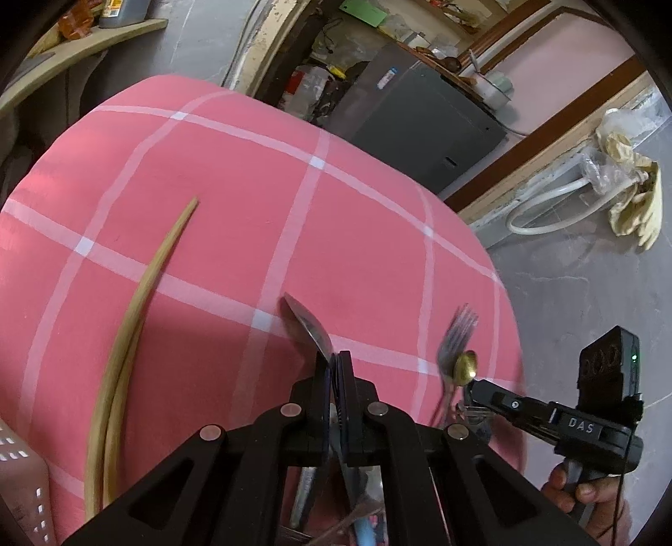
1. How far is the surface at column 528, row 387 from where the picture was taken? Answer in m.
about 0.470 m
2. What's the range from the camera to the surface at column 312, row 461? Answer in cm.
about 6.1 cm
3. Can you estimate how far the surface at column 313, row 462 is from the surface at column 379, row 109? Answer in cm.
about 95.0 cm
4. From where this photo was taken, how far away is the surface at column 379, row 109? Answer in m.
about 0.713 m
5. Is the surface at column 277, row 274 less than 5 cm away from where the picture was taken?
no
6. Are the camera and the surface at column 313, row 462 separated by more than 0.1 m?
no
